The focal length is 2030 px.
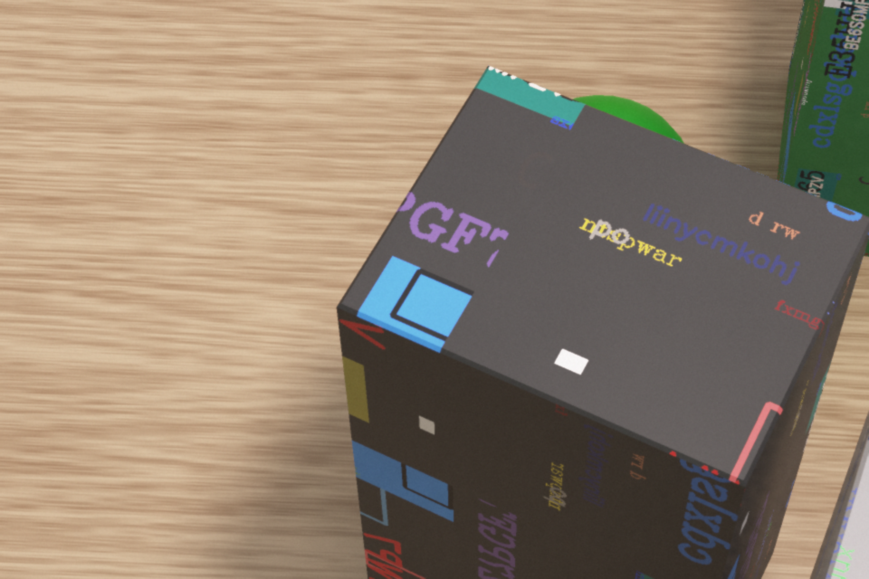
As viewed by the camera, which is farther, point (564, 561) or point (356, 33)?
point (356, 33)

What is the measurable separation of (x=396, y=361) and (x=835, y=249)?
92mm

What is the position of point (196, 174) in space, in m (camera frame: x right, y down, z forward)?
(-0.074, -0.036, 0.631)

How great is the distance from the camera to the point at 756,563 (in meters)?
0.509

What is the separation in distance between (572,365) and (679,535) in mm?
46

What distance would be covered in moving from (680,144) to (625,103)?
6.06 inches

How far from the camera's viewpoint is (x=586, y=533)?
437mm

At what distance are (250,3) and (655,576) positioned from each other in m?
0.297

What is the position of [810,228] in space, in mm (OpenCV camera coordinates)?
(77, -13, 415)

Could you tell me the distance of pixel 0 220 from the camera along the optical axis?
24.54 inches

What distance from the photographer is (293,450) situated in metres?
0.580

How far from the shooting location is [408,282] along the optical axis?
0.410 m

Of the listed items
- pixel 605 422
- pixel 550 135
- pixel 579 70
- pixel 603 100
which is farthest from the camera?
pixel 579 70

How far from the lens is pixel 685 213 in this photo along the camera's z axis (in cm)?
41.7

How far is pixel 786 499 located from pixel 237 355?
0.171 meters

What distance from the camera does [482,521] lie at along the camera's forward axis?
0.459 metres

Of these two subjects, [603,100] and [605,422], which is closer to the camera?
[605,422]

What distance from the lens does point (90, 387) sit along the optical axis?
23.31 inches

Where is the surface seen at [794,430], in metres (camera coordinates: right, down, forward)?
(0.079, 0.031, 0.445)

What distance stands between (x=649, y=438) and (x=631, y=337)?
0.89 inches

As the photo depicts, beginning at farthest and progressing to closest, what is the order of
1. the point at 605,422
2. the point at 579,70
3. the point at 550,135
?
the point at 579,70, the point at 550,135, the point at 605,422

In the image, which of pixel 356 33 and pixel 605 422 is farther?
pixel 356 33

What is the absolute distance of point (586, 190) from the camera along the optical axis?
421mm
